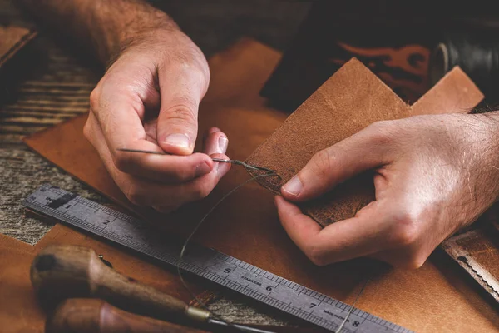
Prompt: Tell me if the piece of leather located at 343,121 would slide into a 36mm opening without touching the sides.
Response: No.

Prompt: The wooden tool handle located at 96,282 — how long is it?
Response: Around 88mm.

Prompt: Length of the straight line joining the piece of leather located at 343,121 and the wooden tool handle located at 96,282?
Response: Around 172mm.

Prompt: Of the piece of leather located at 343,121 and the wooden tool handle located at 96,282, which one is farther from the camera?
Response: The piece of leather.

